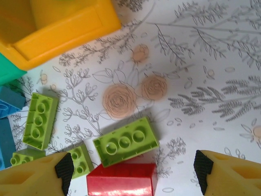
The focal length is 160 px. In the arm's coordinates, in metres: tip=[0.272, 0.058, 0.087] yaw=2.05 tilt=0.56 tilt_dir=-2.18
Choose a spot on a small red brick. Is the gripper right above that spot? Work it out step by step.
Small red brick: at (122, 179)
Spot straight below the gripper: (152, 137)
Gap right in the image ≈ -0.024 m
Gap up in the image ≈ -0.035 m
Image right, in the arm's axes = (cos(yaw), sin(yaw)) = (cos(2.05), sin(2.05)) = (-0.461, 0.887)
Image up, in the arm's axes = (-sin(yaw), cos(yaw)) = (-0.887, -0.461)
Move = gap right × image right + gap up × image up = -0.024 × (-0.461, 0.887) + (-0.035) × (-0.887, -0.461) = (0.042, -0.005) m
Target = tip + move = (0.272, 0.058) + (0.042, -0.005) = (0.314, 0.053) m
Distance to move = √(0.042² + (-0.005)²) = 0.042 m
Lined up (within 0.02 m)? 0.042 ≥ 0.02, so no
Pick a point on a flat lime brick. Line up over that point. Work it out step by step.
Flat lime brick: at (125, 147)
Spot straight below the gripper: (152, 137)
Gap right in the image ≈ -0.027 m
Gap up in the image ≈ -0.011 m
Image right, in the arm's axes = (cos(yaw), sin(yaw)) = (cos(2.05), sin(2.05)) = (-0.461, 0.887)
Image up, in the arm's axes = (-sin(yaw), cos(yaw)) = (-0.887, -0.461)
Move = gap right × image right + gap up × image up = -0.027 × (-0.461, 0.887) + (-0.011) × (-0.887, -0.461) = (0.022, -0.019) m
Target = tip + move = (0.272, 0.058) + (0.022, -0.019) = (0.294, 0.039) m
Distance to move = √(0.022² + (-0.019)²) = 0.029 m
Lined up to begin with (within 0.02 m)? 0.029 ≥ 0.02, so no
